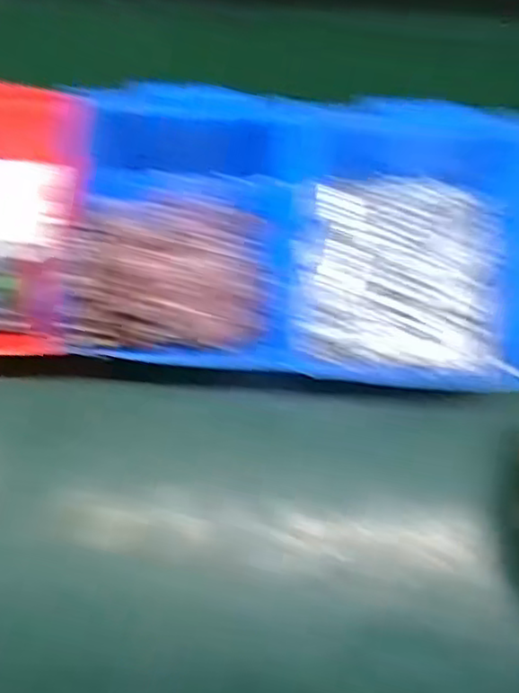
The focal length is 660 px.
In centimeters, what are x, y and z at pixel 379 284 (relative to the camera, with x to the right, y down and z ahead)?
(6.6, -3.3, 38.7)

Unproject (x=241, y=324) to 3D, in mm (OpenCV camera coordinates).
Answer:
(-10, -11, 365)

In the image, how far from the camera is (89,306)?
324 millimetres

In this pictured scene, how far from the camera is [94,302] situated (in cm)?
32.3

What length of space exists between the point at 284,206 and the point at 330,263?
0.137 ft

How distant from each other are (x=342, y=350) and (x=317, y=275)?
48 millimetres

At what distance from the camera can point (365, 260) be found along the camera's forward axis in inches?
15.42

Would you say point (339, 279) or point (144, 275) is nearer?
point (144, 275)

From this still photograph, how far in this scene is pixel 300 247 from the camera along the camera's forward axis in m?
0.39

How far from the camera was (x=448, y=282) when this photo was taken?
383mm

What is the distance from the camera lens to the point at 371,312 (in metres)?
0.38

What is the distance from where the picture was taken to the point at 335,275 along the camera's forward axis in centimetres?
38.8

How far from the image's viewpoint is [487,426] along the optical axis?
0.40 meters

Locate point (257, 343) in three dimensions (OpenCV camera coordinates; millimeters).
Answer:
(-2, -1, 363)

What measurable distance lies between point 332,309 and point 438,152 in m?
0.10

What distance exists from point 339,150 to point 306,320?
92 millimetres

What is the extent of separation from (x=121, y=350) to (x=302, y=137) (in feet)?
0.49

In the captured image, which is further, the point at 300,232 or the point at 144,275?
the point at 300,232

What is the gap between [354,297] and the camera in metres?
0.38

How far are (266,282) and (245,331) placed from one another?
1.30 inches
